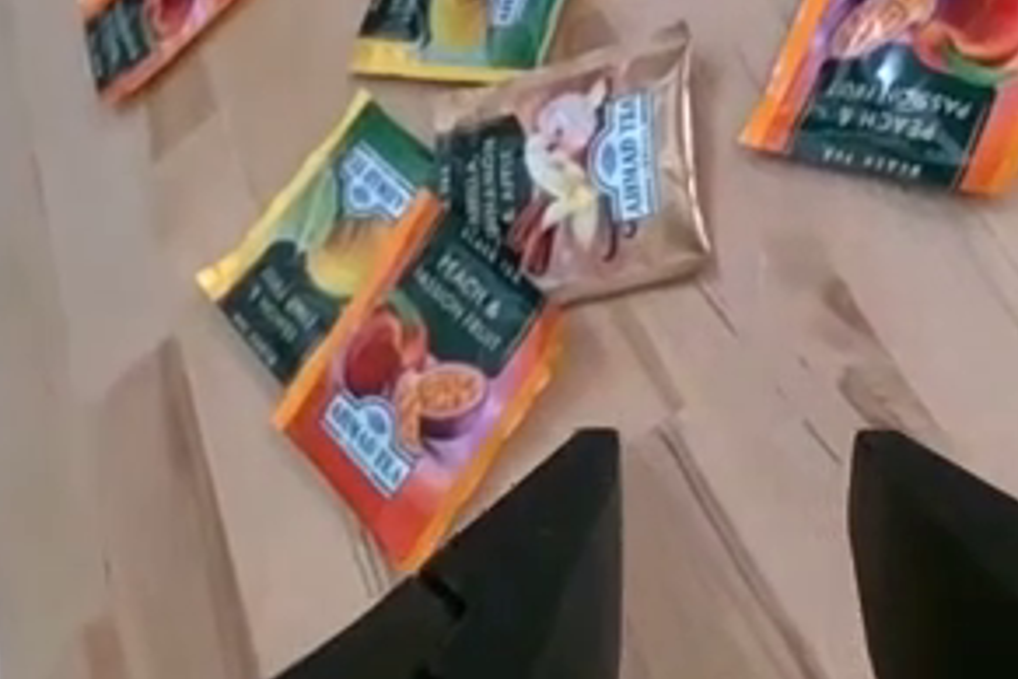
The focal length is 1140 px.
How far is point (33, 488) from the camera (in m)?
0.354
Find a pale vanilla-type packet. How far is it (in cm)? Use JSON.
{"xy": [568, 141], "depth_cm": 28.9}
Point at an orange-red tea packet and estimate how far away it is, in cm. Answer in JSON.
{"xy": [918, 71], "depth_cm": 25.3}
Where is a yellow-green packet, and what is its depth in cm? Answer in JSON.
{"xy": [313, 253], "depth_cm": 32.4}
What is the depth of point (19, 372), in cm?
37.8
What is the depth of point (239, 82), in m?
0.377
